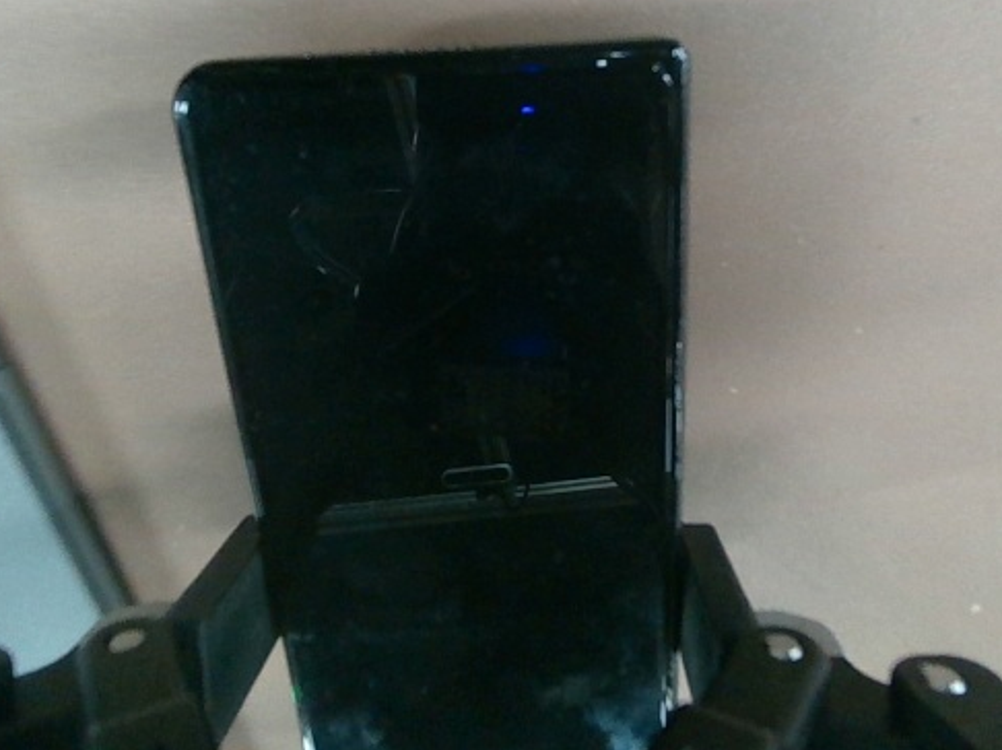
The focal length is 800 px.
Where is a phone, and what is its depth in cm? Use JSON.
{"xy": [440, 231], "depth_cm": 11.1}
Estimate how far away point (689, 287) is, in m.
0.158
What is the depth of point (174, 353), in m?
0.161
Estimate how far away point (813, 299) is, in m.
0.160
